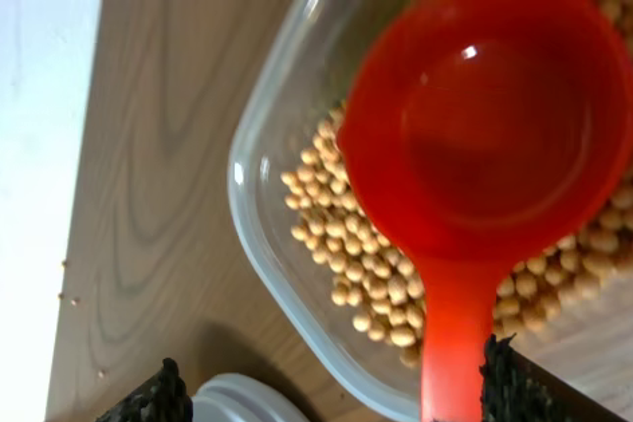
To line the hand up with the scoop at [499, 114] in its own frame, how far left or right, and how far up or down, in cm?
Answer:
Move 4.6 centimetres to the right and 5.4 centimetres up.
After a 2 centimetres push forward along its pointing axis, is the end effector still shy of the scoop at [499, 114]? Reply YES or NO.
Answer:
YES
